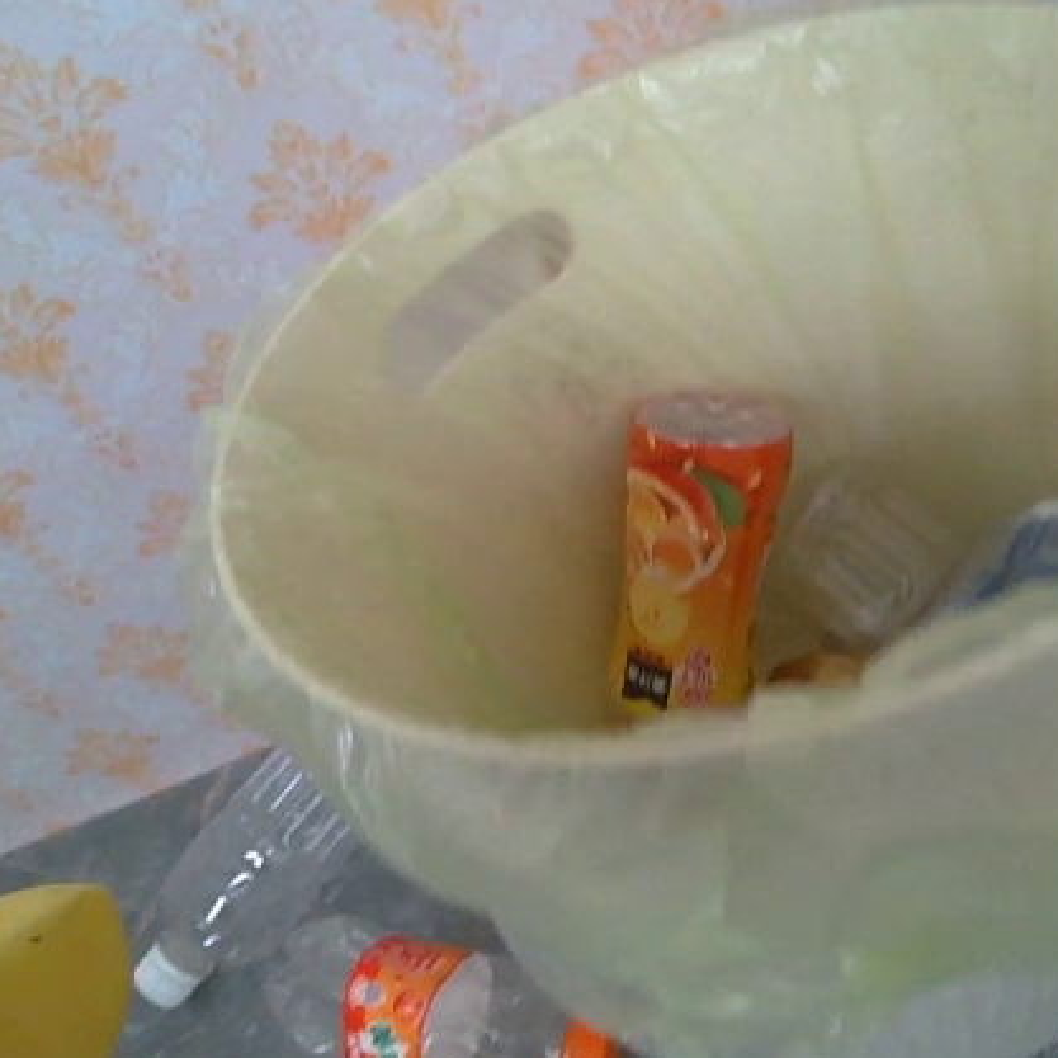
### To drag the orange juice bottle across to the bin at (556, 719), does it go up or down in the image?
Down.

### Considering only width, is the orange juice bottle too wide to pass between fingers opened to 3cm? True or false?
True.

